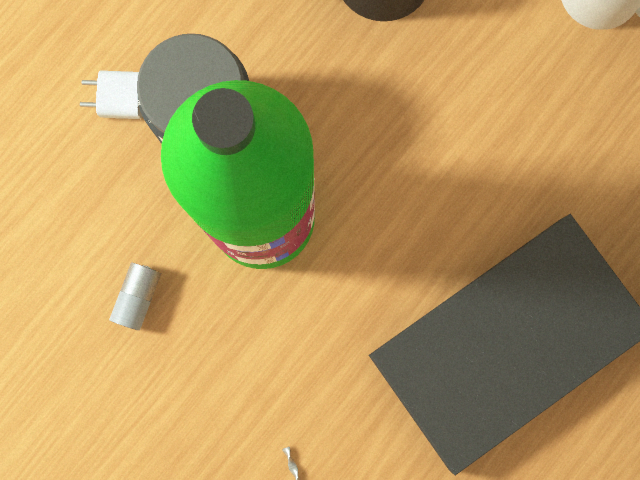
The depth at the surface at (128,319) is 0.704 m.
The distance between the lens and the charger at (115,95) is 0.730 m.
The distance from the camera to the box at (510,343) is 0.694 m.
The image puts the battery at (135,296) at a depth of 0.706 m.
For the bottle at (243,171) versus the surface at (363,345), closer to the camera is the bottle at (243,171).
